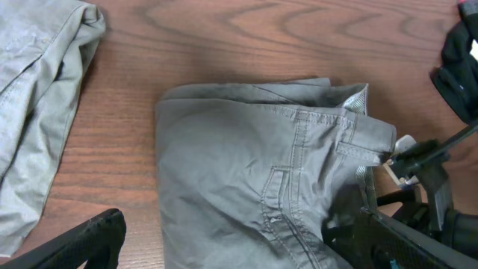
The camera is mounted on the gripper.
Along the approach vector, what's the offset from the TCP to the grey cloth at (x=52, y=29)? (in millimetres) approx. 190 mm
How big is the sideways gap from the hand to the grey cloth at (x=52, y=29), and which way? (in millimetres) left by 188 mm
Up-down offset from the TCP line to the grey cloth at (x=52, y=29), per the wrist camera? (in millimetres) up by 61 mm
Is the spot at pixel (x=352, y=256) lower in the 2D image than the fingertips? yes
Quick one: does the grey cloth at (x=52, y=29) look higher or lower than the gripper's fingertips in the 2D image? higher
